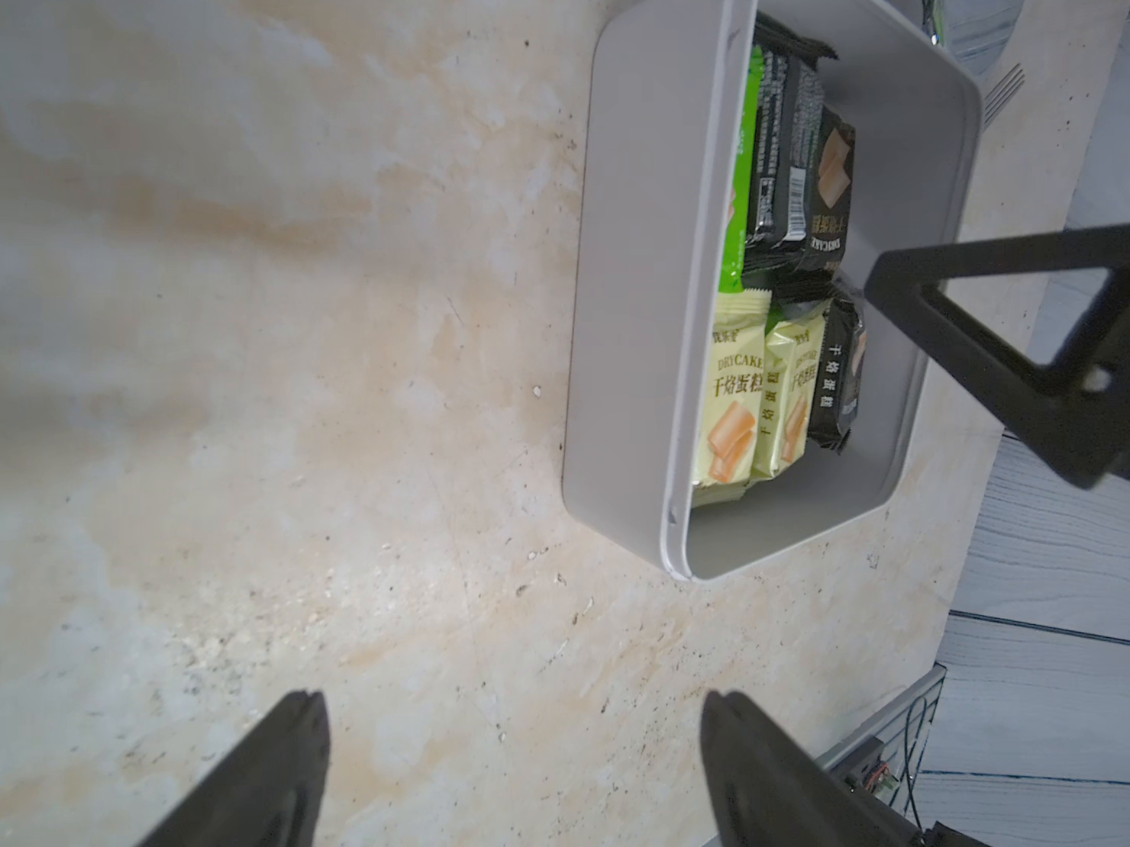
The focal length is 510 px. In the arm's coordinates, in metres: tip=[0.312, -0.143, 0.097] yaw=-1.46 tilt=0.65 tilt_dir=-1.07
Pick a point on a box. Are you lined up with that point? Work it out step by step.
Box: at (637, 249)
Spot straight below the gripper: (342, 524)
Gap right in the picture: about 0.092 m
Gap up in the picture: about 0.078 m
Picture right, in the arm's axes = (cos(yaw), sin(yaw)) = (cos(-1.46), sin(-1.46)) = (0.111, -0.994)
Picture up, in the arm's axes = (-sin(yaw), cos(yaw)) = (0.994, 0.111)
Move = gap right * picture right + gap up * picture up = 0.092 * (0.111, -0.994) + 0.078 * (0.994, 0.111) = (0.088, -0.083) m
New position = tip + move = (0.312, -0.143) + (0.088, -0.083) = (0.400, -0.226) m
Length of the move = sqrt(0.088^2 + (-0.083)^2) = 0.121 m
Lined up (within 0.02 m)? 0.121 >= 0.02, so no
